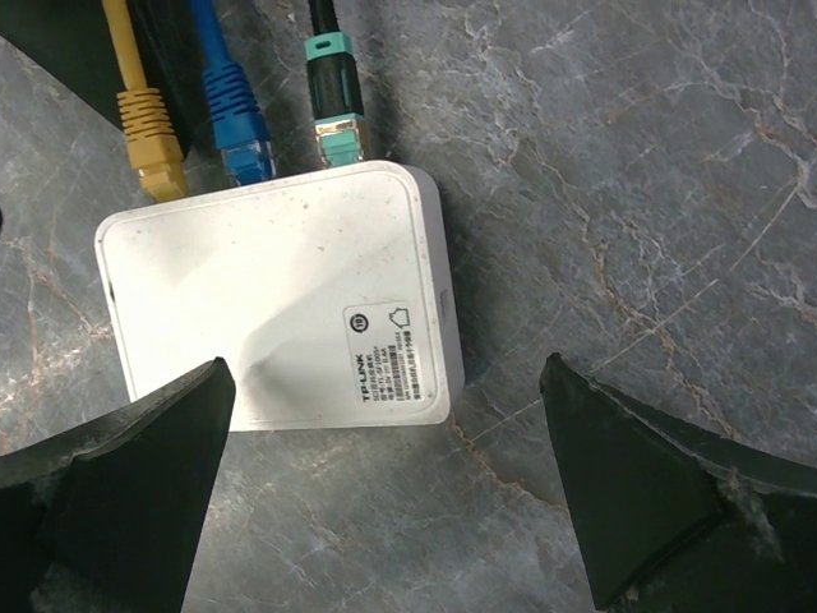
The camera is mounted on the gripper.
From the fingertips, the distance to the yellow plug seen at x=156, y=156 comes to 92 mm.
